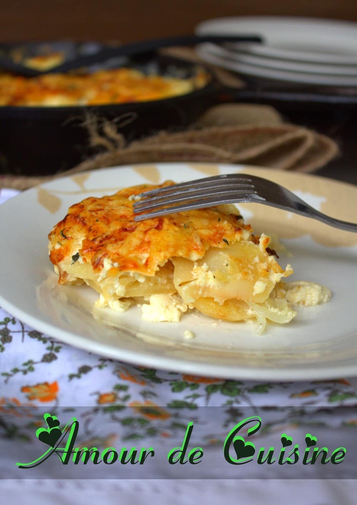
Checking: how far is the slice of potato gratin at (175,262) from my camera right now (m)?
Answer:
approximately 0.39 metres
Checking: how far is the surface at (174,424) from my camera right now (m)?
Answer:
approximately 0.34 metres
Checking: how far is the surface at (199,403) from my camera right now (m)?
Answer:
approximately 0.35 metres
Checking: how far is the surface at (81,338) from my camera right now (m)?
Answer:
approximately 0.34 metres
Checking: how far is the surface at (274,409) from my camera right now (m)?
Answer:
approximately 0.35 metres
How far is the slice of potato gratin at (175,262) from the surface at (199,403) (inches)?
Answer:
approximately 3 inches
